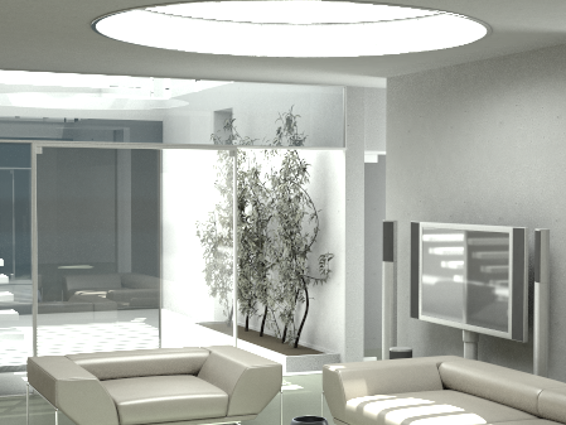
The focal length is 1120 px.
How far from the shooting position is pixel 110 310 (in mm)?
9696

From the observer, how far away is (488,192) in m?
8.26

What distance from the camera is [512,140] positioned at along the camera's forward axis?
26.1ft

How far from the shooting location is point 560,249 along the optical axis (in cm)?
743

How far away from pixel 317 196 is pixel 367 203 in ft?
1.89

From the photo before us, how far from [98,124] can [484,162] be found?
3.38 m

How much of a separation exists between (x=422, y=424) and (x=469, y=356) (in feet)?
6.86

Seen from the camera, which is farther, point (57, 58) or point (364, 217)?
point (364, 217)

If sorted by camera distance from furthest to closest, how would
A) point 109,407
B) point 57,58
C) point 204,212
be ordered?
point 204,212 > point 57,58 > point 109,407

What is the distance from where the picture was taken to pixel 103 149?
31.7ft

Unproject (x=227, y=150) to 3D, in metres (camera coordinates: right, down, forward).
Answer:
(-0.49, -0.55, 10.07)

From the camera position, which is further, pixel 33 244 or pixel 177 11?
pixel 33 244

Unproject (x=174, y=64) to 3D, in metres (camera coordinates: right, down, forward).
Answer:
(-0.85, -1.16, 8.93)

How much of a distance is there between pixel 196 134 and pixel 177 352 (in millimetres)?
2690

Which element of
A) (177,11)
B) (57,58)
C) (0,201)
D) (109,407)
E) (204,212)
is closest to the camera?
(109,407)

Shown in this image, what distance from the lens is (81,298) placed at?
960 centimetres

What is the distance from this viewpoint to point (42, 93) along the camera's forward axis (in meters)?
9.49

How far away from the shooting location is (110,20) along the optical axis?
728 cm

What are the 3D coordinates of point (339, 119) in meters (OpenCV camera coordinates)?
(0.54, -0.88, 10.53)

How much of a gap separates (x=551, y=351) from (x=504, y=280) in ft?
1.89

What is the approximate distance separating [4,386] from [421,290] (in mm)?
3558

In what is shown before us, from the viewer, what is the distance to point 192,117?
9.98 metres

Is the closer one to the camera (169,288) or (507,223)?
(507,223)
